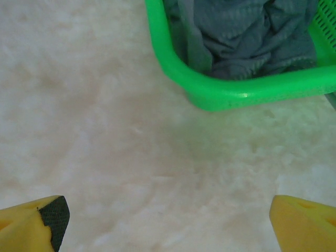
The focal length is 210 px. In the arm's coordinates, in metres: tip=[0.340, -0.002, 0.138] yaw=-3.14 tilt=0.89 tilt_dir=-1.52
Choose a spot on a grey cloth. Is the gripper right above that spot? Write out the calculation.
Grey cloth: pixel (246, 37)
Spot straight below the gripper: (175, 216)
Error right in the image: about 0.092 m
Error up in the image: about 0.201 m
Image right, in the arm's axes = (cos(yaw), sin(yaw)) = (cos(-3.14), sin(-3.14)) = (-1.000, -0.002)
Image up, in the arm's axes = (-sin(yaw), cos(yaw)) = (0.002, -1.000)
Move = error right * image right + error up * image up = 0.092 * (-1.000, -0.002) + 0.201 * (0.002, -1.000) = (-0.092, -0.201) m
New position = tip + move = (0.340, -0.002) + (-0.092, -0.201) = (0.248, -0.203) m
Distance to move = sqrt((-0.092)^2 + (-0.201)^2) = 0.221 m
Lined up (within 0.02 m)? 0.221 >= 0.02, so no
